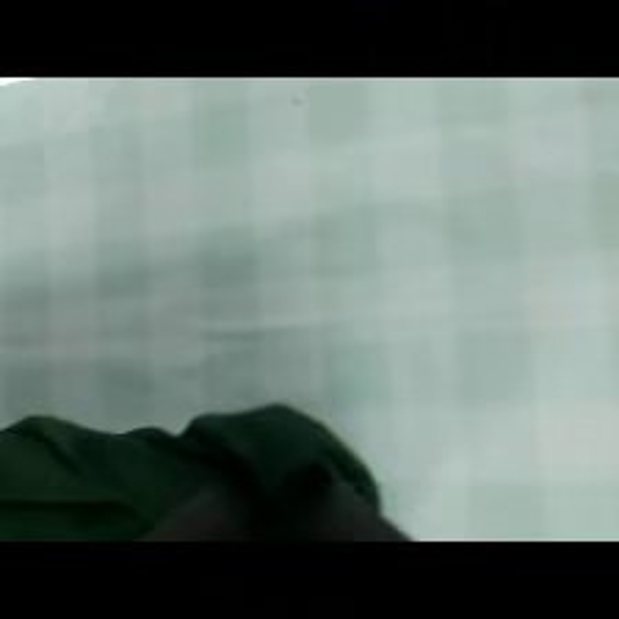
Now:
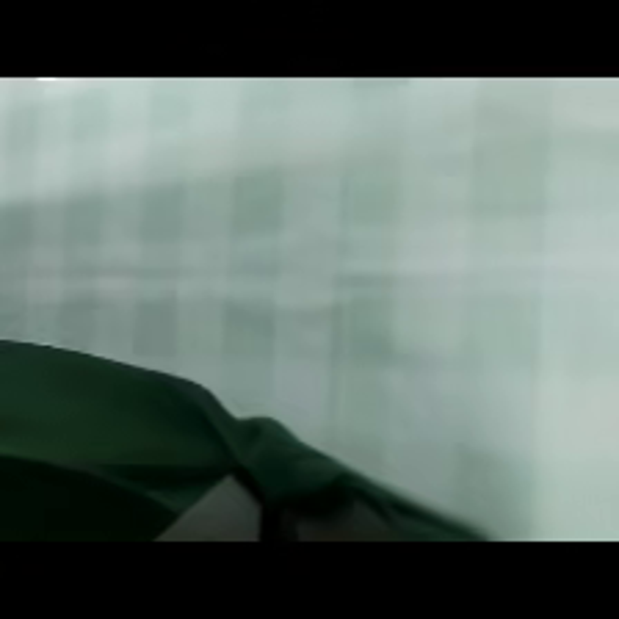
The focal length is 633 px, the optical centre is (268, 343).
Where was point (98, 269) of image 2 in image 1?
out of view
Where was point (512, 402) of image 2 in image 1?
[376, 422]
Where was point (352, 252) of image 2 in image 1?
[227, 301]
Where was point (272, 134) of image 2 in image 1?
[143, 194]
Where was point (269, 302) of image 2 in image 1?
[153, 351]
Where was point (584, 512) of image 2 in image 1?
[441, 508]
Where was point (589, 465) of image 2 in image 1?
[442, 468]
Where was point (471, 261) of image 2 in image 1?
[331, 303]
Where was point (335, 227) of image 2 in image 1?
[210, 279]
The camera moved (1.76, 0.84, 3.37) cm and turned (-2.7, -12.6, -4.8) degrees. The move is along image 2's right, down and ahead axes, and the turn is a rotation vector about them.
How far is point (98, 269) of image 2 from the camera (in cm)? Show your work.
In image 1: out of view, so can't triangulate
Estimated depth ≈ 49.0 cm
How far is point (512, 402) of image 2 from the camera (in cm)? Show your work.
In image 1: (376, 422)
Lens distortion: small
With the camera's turn undone = (376, 422) rotated by (2.7, 12.6, 4.8) degrees = (520, 411)
Shift in y = 411 - 402 = 9 px, too small to triangulate
Estimated depth ≈ 32.8 cm
